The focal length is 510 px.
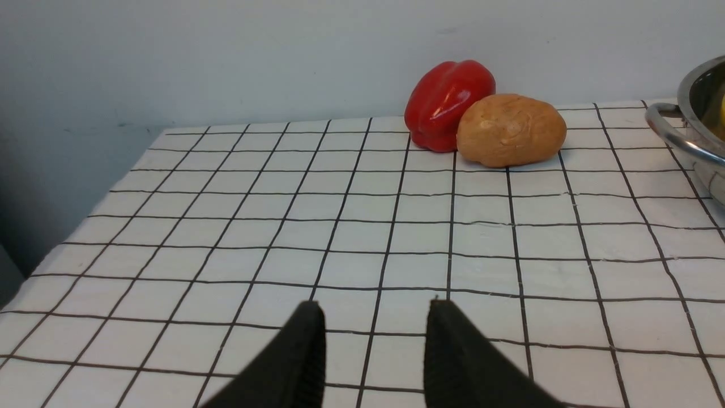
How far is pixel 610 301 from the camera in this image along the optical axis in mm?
323

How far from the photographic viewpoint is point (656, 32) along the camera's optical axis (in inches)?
19.78

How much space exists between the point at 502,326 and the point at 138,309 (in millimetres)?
248

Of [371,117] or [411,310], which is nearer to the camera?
[411,310]

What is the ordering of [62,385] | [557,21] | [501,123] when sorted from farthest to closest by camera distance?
[557,21] > [501,123] > [62,385]

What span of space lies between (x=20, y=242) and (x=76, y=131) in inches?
9.18

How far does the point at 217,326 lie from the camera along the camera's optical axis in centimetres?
34.0

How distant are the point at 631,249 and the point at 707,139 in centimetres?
8.6

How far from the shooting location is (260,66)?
54.9 centimetres

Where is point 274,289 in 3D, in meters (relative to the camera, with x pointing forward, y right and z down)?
(0.363, -0.064, 0.056)

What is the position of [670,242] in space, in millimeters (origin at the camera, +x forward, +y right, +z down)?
(360, 214, 23)

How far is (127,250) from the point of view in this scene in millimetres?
416

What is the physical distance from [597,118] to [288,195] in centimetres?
31.6

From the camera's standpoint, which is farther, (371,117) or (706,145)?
(371,117)

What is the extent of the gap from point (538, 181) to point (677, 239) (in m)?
0.113

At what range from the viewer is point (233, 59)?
54.7 cm

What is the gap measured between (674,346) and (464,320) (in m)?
0.250

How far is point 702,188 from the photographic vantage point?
40.5 cm

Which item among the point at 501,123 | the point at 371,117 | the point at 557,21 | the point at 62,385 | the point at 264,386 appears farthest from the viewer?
the point at 371,117

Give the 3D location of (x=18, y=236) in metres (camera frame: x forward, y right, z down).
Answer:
(0.722, -0.487, 0.036)

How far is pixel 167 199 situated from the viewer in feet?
1.550

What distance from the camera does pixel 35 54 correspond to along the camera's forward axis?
55.7cm

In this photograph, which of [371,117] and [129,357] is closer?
[129,357]
